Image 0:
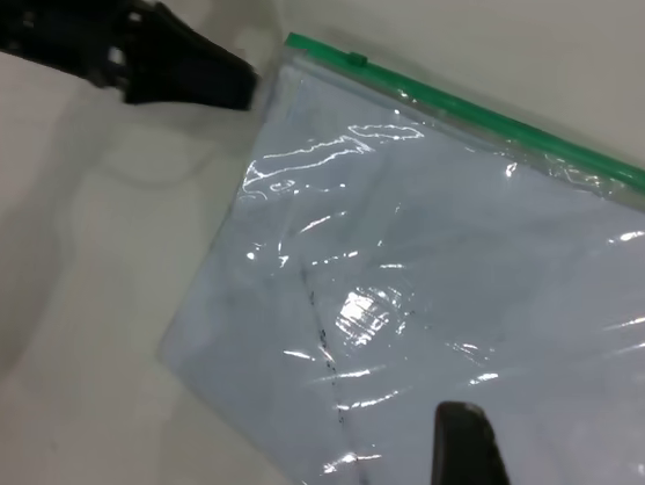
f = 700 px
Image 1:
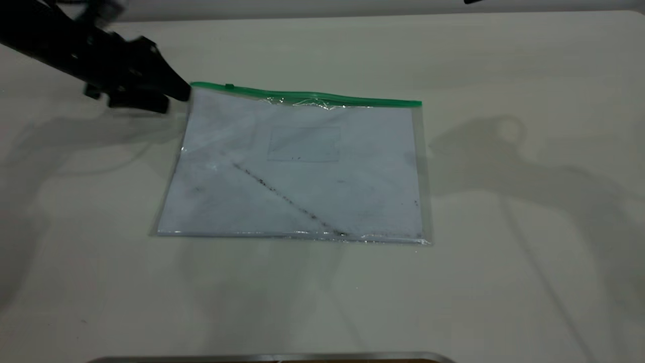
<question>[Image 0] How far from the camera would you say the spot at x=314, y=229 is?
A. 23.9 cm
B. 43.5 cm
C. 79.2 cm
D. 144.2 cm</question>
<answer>B</answer>
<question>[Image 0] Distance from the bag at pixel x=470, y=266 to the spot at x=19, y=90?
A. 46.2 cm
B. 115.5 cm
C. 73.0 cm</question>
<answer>A</answer>
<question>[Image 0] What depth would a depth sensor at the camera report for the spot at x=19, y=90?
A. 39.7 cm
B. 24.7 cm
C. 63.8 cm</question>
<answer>C</answer>
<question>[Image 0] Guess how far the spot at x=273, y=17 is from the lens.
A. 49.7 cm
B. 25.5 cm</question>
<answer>A</answer>
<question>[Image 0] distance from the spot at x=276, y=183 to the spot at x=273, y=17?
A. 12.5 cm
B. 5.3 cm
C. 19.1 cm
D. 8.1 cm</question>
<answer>A</answer>
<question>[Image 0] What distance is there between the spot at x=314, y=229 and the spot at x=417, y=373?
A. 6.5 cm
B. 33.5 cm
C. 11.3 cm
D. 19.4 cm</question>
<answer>C</answer>
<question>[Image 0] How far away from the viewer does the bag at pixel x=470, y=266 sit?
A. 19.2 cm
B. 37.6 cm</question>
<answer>B</answer>
